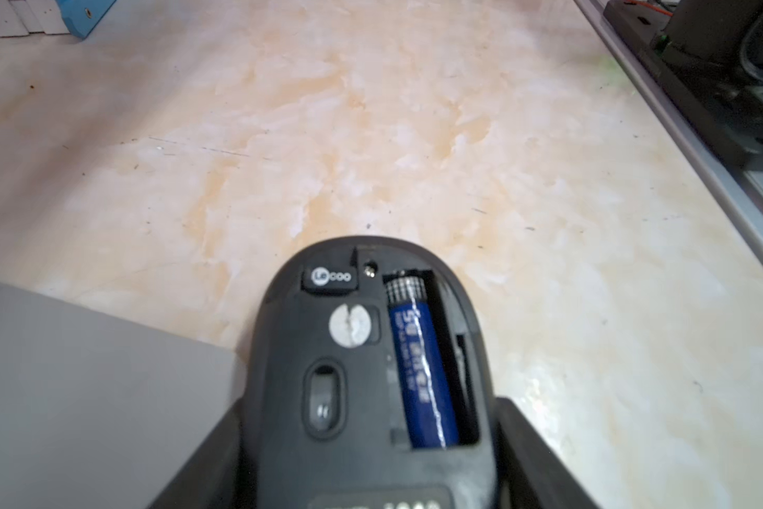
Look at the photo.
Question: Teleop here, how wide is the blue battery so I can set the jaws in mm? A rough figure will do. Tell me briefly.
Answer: Best guess: 10 millimetres.

